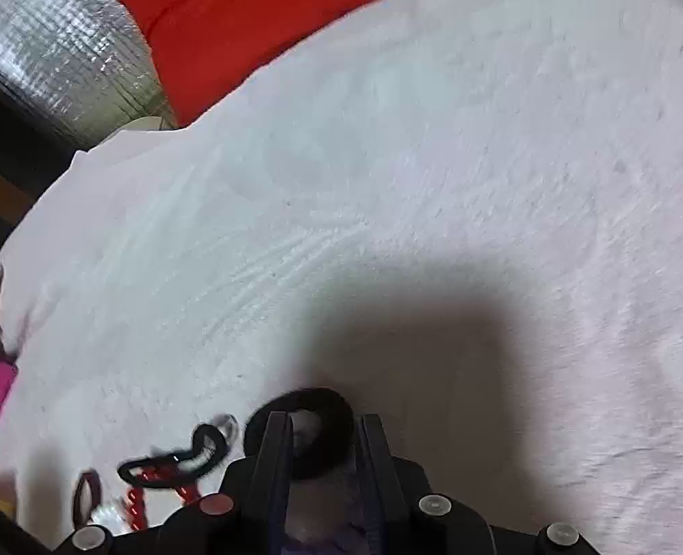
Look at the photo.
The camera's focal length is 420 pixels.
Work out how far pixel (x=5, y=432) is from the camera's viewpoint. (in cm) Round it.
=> 39 centimetres
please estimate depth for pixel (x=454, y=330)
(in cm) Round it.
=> 16 centimetres
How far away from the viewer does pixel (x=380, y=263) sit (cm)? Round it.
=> 19 centimetres
